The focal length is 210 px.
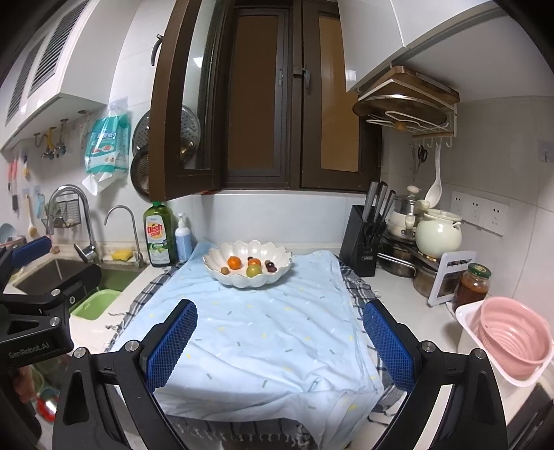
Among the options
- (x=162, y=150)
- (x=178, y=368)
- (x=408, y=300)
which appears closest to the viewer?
(x=178, y=368)

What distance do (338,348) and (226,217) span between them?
0.60 m

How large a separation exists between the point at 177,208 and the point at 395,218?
0.82m

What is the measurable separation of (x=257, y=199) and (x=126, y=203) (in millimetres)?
575

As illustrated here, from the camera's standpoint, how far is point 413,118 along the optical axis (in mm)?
469

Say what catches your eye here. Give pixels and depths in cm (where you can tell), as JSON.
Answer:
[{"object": "pink colander", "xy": [512, 343]}, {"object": "knife block", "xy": [364, 242], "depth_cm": 66.2}, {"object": "jar", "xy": [473, 287]}, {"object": "green fruit", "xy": [253, 271]}, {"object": "small brown fruit", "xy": [224, 269]}, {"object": "white scalloped bowl", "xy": [248, 249], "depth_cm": 79.9}]

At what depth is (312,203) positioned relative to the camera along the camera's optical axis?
79.9 centimetres

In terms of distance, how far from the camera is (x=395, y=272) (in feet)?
2.30

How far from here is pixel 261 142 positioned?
0.86 meters

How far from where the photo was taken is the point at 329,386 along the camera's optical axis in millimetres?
286

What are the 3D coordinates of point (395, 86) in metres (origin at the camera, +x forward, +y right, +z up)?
(0.407, 0.314, 0.414)

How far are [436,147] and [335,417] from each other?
2.533ft

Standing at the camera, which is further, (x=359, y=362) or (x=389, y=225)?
(x=389, y=225)

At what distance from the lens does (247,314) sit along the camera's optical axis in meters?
0.50

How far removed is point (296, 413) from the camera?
24.5 cm

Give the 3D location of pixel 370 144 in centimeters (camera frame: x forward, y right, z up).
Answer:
(80.1, 39.0, 40.5)

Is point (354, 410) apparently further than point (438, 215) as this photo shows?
No

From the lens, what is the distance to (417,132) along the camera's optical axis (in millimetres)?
599
